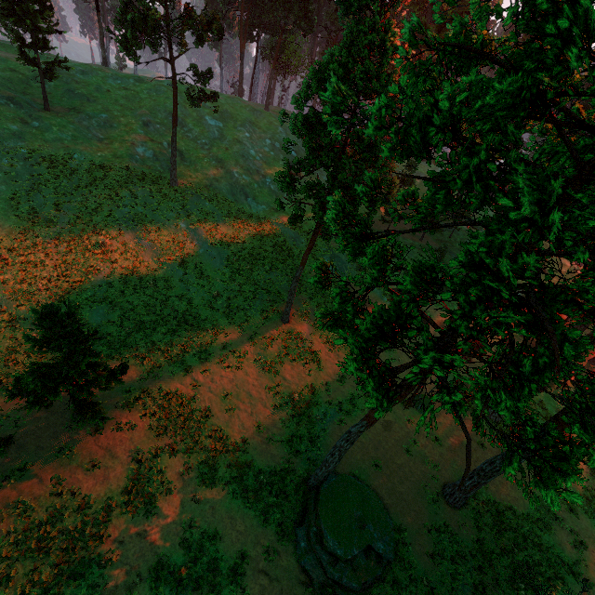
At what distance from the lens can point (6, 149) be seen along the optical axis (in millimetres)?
27469

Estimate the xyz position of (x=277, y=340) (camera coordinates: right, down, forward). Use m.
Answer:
(-1.76, 3.82, 26.27)

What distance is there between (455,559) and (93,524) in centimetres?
1966

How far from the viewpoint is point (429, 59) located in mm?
6746

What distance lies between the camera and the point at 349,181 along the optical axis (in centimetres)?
1683

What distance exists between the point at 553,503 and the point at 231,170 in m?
42.8

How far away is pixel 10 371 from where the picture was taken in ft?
61.0

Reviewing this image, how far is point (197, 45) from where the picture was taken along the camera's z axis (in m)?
26.0

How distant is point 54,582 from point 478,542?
2236cm

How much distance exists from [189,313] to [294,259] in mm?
13548

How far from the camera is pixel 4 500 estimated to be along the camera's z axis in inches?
544

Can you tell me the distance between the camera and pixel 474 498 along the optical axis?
20500 millimetres

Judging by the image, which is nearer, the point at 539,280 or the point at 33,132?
the point at 539,280

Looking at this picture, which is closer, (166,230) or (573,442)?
(573,442)

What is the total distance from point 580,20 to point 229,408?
2247 centimetres

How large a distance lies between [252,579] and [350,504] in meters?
6.10

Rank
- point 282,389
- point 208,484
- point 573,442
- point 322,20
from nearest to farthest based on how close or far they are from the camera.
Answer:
point 573,442 < point 208,484 < point 282,389 < point 322,20

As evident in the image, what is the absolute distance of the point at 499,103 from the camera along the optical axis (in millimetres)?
4871

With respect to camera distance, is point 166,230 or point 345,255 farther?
point 345,255

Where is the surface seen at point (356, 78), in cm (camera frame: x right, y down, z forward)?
(278, -1031, 1401)

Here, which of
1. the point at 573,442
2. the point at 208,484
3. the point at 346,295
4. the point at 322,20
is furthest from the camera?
the point at 322,20

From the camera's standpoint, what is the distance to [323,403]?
75.3 ft

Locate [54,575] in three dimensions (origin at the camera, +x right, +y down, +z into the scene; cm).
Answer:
(-1042, 1189, 1275)
